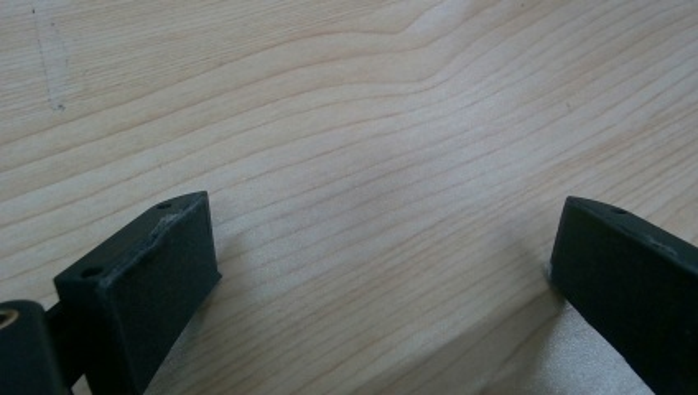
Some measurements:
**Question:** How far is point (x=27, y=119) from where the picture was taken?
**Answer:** 4.6 inches

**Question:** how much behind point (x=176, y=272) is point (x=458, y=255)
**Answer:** 1.2 inches

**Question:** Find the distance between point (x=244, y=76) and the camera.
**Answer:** 5.0 inches

